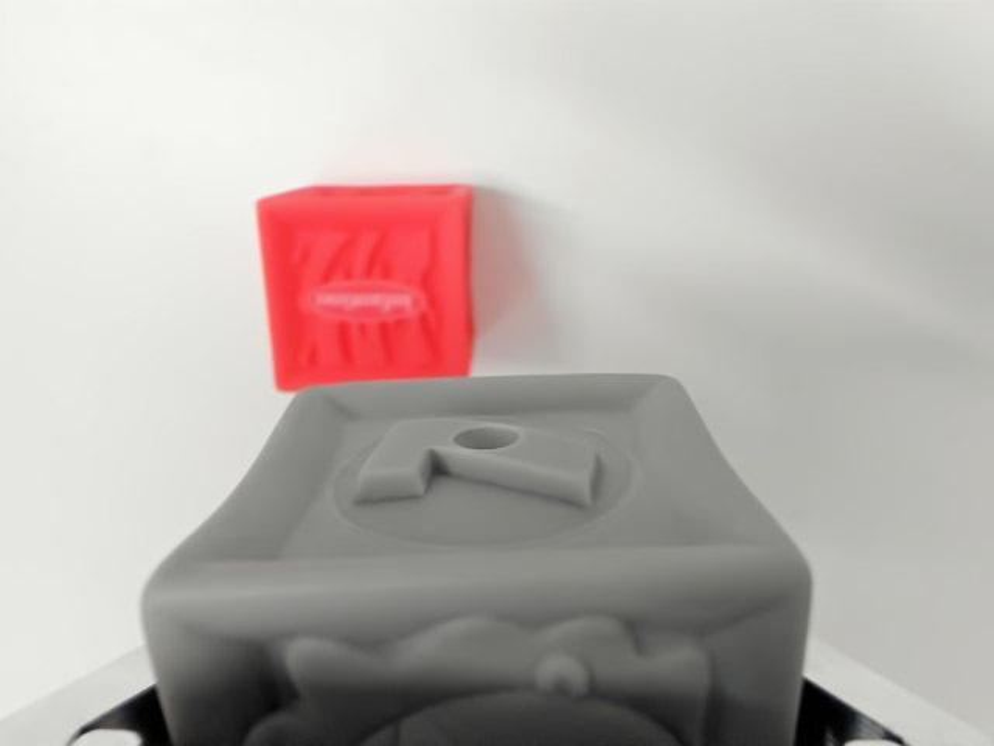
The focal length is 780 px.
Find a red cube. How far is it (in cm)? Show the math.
Position in the image: (367, 263)
Opposite edges: (268, 291), (469, 274)
Size in pixels = √((469 − 268)² + (291 − 274)²) = 202 px
Real size ≈ 5.5 cm
Distance = focal length × real size / size in pixels = 780 × 5.5 / 202 = 21.2 cm
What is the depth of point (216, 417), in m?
0.280
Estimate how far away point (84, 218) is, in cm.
26.1
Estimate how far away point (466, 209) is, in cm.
21.9
